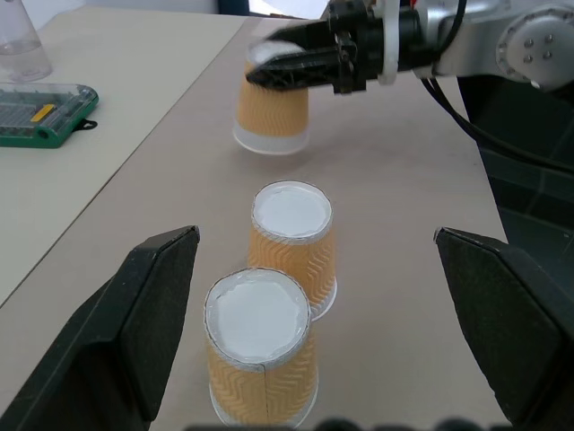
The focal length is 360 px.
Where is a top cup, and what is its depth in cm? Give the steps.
Location: (272, 118)
Opposite edges: (239, 97), (308, 97)
Size in pixels = 308 - 239 = 69 px
Actual size ≈ 6.4 cm
Depth = focal length * actual size / size in pixels = 360 * 6.4 / 69 = 33.4 cm
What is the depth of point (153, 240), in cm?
8.7
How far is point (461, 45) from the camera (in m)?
0.278
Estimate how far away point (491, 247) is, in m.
0.078
